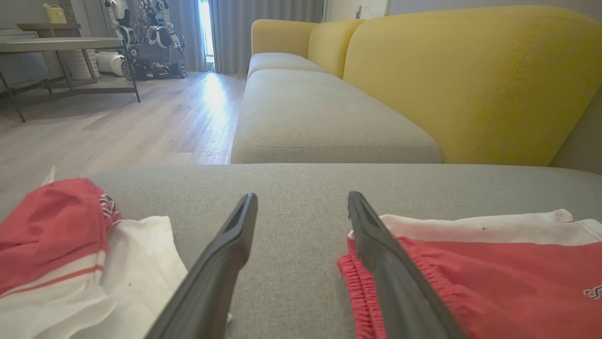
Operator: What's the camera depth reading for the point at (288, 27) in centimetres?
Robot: approximately 246.1 centimeters
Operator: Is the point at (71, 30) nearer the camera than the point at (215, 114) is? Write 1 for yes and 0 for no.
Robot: 0
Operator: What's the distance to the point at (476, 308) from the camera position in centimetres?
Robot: approximately 14.5 centimeters
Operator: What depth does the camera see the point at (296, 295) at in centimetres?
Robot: approximately 18.2 centimeters
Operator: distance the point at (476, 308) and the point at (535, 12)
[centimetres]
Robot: approximately 68.6 centimeters
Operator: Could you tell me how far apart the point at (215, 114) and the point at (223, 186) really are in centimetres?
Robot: approximately 159.9 centimeters
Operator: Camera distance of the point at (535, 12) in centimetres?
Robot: approximately 46.7 centimeters
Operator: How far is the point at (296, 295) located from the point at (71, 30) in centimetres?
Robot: approximately 321.2 centimeters
